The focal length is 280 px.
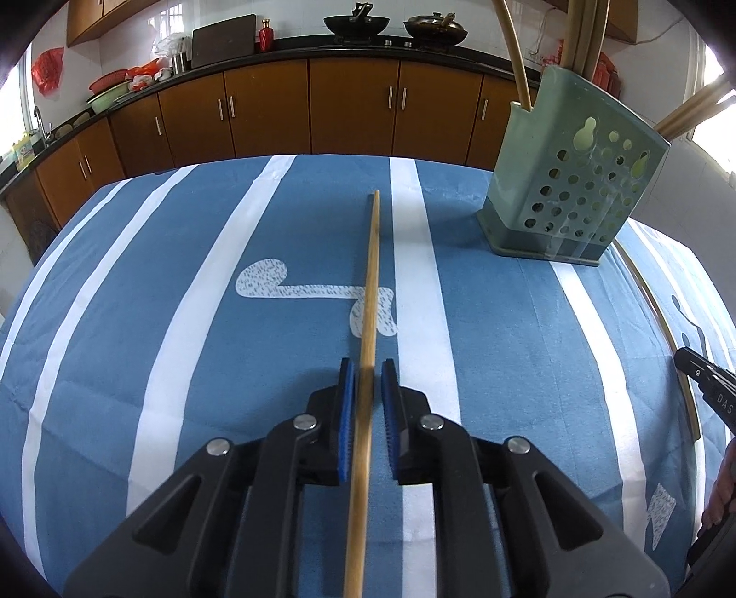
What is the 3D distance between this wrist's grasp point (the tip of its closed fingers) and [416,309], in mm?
46

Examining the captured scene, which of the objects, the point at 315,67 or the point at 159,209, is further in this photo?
the point at 315,67

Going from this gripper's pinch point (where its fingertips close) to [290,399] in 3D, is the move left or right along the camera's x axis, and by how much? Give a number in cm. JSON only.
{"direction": "left", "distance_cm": 3.4}

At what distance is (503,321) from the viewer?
15.1 centimetres

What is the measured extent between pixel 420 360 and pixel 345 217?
122mm

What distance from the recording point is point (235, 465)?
62 millimetres

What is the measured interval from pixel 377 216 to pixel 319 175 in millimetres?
88

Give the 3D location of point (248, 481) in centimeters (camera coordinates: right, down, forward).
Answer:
(-3.4, 5.2, 6.4)

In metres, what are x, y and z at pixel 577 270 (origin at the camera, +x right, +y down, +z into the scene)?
(0.177, -0.025, 0.189)

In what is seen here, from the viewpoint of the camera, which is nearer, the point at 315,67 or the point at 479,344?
the point at 479,344

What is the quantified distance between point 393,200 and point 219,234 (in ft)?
0.46

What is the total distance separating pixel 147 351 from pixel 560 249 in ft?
0.97

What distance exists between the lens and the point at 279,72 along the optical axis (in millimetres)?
831

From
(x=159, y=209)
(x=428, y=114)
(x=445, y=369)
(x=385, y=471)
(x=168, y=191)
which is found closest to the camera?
(x=385, y=471)

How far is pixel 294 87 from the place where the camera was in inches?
35.28

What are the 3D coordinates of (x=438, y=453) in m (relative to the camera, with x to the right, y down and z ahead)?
(0.019, 0.041, 0.066)

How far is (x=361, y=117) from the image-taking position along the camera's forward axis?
1.03m

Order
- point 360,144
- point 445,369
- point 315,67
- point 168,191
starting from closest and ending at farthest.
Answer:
1. point 445,369
2. point 168,191
3. point 315,67
4. point 360,144

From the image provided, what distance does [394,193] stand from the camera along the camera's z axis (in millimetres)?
231

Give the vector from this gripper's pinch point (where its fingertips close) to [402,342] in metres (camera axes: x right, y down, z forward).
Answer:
(0.018, -0.014, 0.009)

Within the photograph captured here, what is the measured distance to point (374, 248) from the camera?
7.05 inches

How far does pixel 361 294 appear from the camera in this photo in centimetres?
15.8

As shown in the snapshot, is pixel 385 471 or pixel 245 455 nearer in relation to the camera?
pixel 245 455

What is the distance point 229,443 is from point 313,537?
0.186ft

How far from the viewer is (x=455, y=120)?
1038 millimetres

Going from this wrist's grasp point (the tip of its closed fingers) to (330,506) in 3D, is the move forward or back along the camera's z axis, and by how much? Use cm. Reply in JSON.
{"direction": "back", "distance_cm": 4.2}

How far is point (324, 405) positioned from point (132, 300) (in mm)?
160
